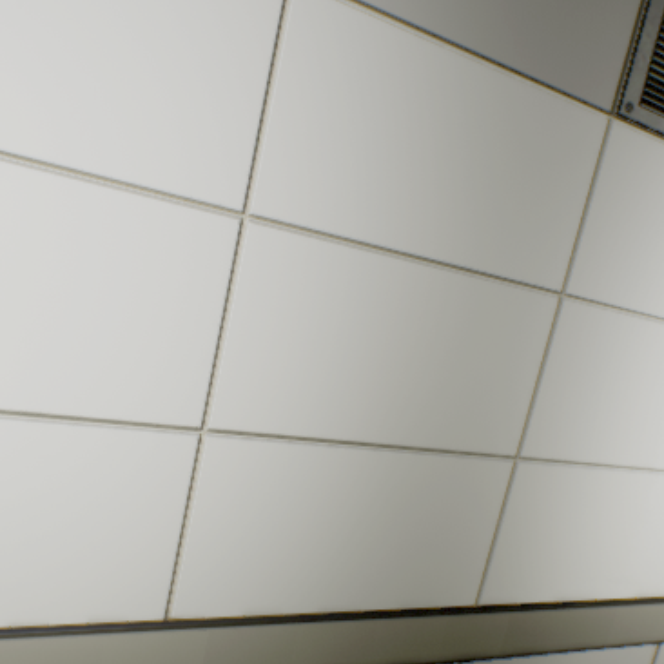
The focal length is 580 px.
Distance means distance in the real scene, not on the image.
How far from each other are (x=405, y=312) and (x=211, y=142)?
64 centimetres

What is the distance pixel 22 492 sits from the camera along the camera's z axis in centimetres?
113

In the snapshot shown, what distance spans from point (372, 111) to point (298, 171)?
0.23m

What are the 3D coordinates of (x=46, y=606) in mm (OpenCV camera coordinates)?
(-642, 618, 1190)

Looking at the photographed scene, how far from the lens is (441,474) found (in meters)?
1.69

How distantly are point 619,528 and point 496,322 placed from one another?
0.99 meters

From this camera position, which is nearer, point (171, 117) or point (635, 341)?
point (171, 117)

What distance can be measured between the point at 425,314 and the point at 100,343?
2.73 feet

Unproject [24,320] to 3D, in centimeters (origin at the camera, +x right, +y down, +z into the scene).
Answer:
(-62, -2, 109)

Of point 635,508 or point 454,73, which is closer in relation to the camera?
point 454,73

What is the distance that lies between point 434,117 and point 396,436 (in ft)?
2.66

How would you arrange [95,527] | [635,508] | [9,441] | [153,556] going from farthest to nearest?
[635,508] → [153,556] → [95,527] → [9,441]

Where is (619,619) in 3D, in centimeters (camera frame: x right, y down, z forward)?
(99, 101, 213)

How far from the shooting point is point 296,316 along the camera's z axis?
1.39 m

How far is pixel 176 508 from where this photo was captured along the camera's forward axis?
1.31 m

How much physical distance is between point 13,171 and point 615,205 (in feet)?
5.31

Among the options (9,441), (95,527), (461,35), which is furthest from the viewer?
(461,35)

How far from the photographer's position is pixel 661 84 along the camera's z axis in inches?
72.1

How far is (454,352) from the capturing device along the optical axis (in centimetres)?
164

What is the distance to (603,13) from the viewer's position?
170 centimetres

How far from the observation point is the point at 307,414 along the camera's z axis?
1.45m

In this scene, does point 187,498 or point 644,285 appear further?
point 644,285

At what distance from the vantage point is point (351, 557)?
1.58m
